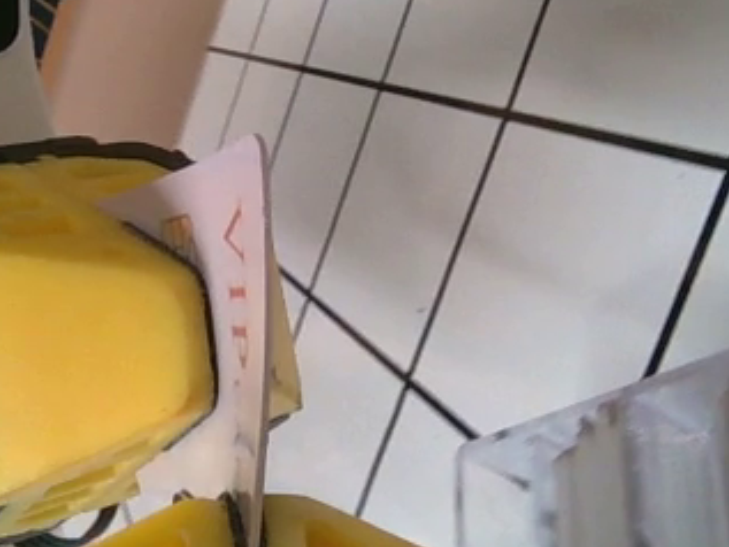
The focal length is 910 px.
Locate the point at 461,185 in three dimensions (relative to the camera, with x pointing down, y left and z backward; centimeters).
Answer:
(-3.2, -3.4, -33.5)

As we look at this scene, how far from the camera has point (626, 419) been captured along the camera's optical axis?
0.524 ft

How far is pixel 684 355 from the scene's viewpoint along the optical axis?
0.235m

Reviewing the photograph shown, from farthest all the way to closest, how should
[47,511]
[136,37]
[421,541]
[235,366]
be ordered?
[136,37]
[421,541]
[47,511]
[235,366]

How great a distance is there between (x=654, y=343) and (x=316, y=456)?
17.6cm

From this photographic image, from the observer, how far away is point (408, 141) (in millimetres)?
376

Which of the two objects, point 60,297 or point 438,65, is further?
point 438,65

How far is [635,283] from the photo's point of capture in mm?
254

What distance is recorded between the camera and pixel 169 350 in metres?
0.098

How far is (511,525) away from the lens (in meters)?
0.272

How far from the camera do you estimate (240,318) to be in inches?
3.66

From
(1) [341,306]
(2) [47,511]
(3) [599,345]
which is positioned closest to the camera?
(2) [47,511]

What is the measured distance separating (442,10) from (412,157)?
0.063m

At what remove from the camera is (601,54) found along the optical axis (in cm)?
28.6

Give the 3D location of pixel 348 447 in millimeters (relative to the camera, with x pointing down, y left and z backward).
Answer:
(67, 7, -362)

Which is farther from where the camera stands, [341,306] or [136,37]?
[136,37]

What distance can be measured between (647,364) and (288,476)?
19.7cm

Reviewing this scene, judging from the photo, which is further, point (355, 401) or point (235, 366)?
point (355, 401)

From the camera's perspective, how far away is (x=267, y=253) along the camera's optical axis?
8.9 centimetres

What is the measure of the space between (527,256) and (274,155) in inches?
9.27

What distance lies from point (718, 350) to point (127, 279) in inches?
6.66

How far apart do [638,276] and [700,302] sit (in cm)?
2.2

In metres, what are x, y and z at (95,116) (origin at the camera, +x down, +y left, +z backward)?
(-0.130, 0.221, -0.723)
